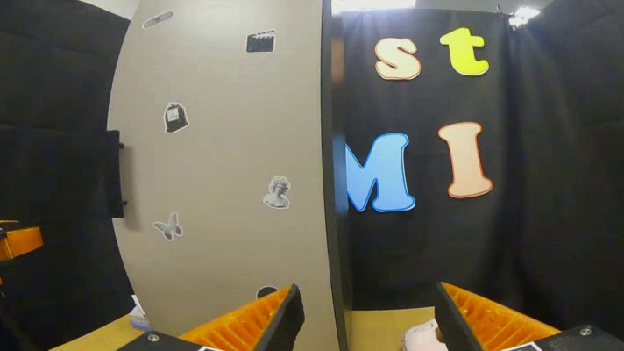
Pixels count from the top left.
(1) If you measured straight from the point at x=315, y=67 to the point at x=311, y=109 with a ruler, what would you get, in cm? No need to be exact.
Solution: That's roughly 8 cm.
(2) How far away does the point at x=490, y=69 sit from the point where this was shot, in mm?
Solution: Around 894 mm.
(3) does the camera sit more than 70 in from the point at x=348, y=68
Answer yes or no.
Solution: No.
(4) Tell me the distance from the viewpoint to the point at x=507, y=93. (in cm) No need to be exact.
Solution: Around 86 cm.
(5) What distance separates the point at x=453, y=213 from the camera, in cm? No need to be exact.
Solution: Maybe 86 cm.
